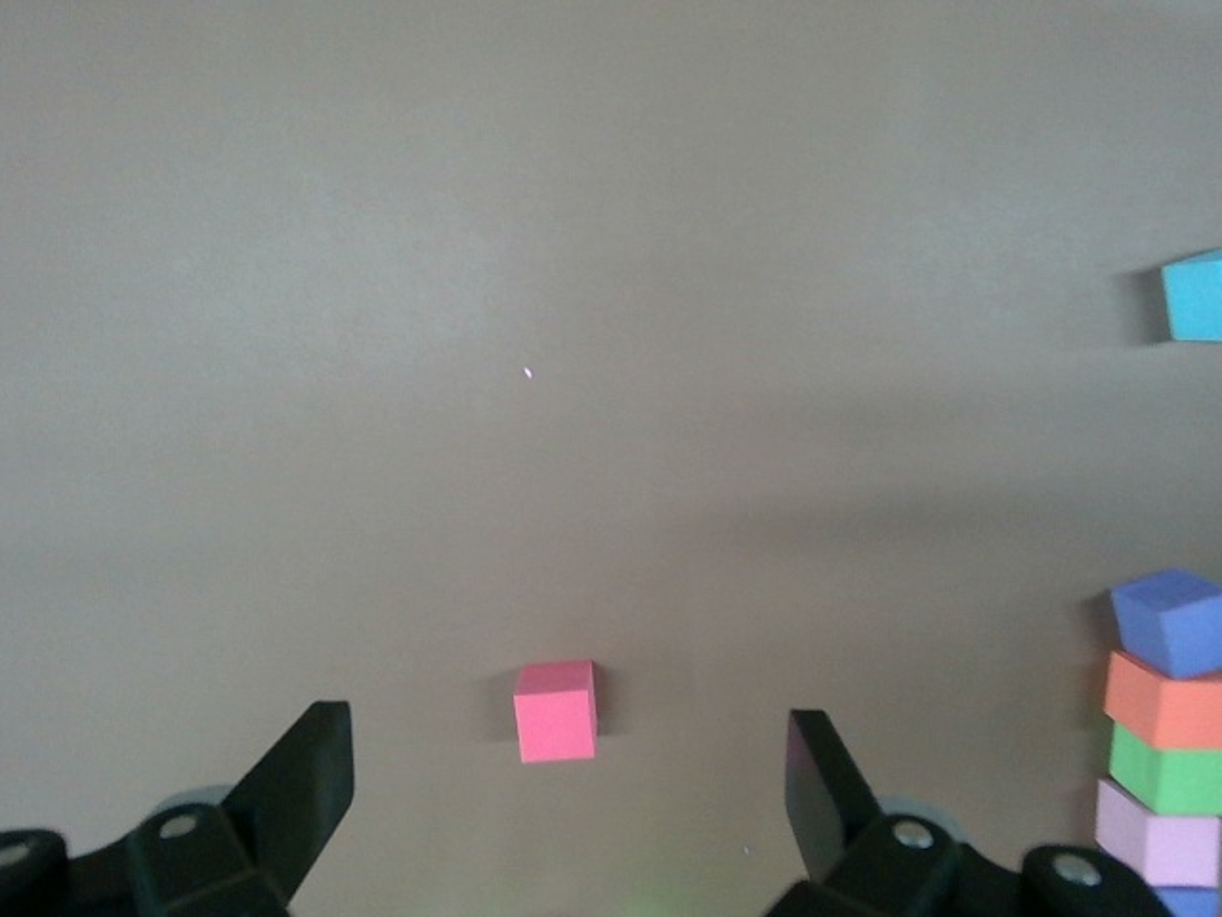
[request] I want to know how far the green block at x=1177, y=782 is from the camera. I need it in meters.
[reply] 0.614 meters
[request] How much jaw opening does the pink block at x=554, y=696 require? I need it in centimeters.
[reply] 6.3 centimeters
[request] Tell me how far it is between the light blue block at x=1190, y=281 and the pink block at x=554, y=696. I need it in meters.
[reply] 0.593 meters
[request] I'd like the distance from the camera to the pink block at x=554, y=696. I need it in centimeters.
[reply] 59.2 centimeters
